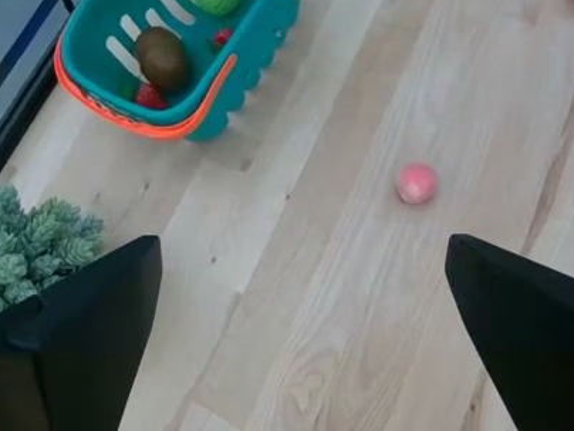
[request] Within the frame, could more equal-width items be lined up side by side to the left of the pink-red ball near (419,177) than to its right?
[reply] yes
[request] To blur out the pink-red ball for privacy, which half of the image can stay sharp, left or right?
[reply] left
